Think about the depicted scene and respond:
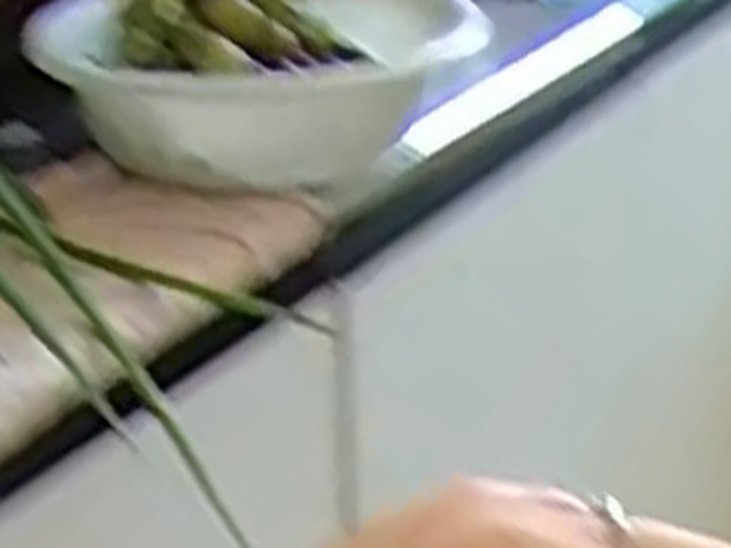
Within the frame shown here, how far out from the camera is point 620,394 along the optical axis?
4.283 ft

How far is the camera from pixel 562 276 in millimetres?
1171

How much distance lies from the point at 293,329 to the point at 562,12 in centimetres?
37.3

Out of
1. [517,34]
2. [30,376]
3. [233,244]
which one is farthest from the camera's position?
[517,34]

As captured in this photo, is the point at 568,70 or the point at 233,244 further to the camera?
the point at 568,70

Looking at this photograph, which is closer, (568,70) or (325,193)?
(325,193)

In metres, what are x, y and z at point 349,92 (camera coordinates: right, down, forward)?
(-0.008, -0.091, 0.843)

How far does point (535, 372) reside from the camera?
45.58 inches

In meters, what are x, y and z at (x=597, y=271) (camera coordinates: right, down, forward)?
(0.169, -0.002, 1.218)

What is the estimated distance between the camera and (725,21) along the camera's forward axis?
1349 millimetres

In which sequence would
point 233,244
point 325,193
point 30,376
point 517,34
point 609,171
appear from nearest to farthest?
point 30,376 → point 233,244 → point 325,193 → point 517,34 → point 609,171

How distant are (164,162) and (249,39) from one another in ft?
0.251

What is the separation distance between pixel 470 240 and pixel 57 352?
1.374 feet

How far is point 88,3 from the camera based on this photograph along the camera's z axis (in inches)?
34.51

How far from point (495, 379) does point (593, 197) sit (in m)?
0.170

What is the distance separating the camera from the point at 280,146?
0.839 m

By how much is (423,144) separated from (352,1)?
9.0cm

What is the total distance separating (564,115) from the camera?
3.706ft

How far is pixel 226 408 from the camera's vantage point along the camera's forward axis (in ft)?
2.780

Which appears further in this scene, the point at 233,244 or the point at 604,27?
the point at 604,27

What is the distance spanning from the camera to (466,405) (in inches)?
42.18

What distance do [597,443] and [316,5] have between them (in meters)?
0.518

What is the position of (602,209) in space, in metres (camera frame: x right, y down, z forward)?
(0.171, -0.047, 1.209)
